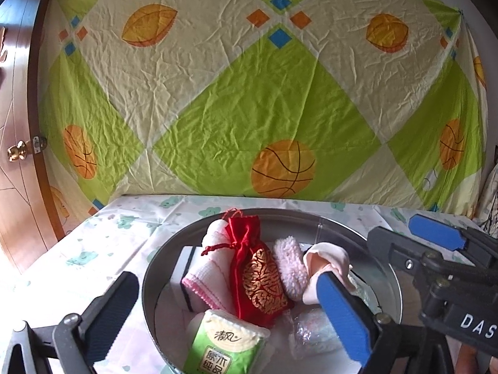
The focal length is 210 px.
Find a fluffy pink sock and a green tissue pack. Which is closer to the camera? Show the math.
Fluffy pink sock: at (291, 267), depth ≈ 19.7 cm
Green tissue pack: at (224, 351), depth ≈ 12.9 cm
Compare the depths: 12.9 < 19.7
Answer: green tissue pack
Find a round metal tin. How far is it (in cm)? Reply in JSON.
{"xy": [154, 277], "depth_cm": 20.7}
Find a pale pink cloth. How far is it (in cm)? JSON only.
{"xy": [324, 263], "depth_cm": 17.6}
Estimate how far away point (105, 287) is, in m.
0.257
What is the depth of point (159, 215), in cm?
45.6
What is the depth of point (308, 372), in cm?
14.6
